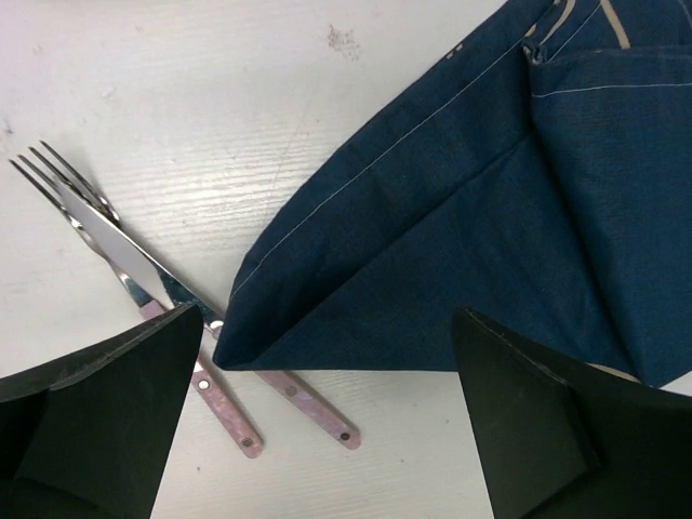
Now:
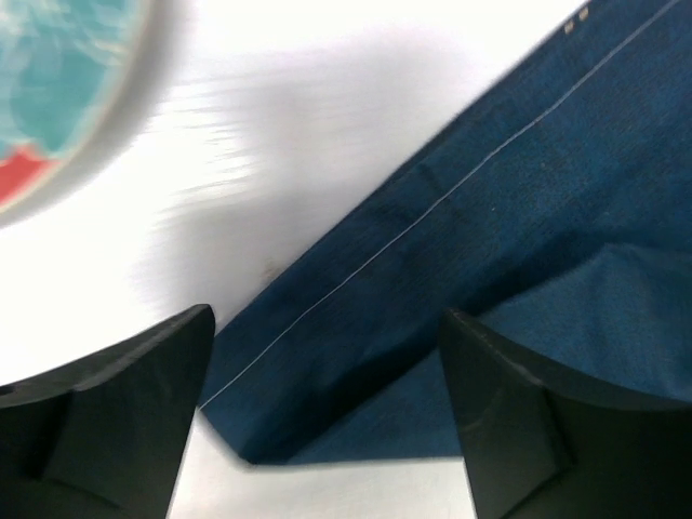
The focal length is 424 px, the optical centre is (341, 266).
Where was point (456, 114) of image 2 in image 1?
out of view
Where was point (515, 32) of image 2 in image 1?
out of view
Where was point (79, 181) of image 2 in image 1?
out of view
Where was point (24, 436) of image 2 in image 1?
on the gripper
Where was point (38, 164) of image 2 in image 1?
out of view
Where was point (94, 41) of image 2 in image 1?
out of view
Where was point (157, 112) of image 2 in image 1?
out of view
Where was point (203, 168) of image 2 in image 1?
out of view
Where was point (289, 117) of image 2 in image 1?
out of view
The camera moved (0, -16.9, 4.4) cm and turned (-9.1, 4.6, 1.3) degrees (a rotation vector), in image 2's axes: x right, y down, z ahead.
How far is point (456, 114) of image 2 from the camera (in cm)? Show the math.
Same point in image 1: out of view, so can't triangulate
Depth by eye ≈ 16.7 cm
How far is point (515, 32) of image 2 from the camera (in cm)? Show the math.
Same point in image 1: out of view, so can't triangulate
Depth by eye ≈ 16.3 cm
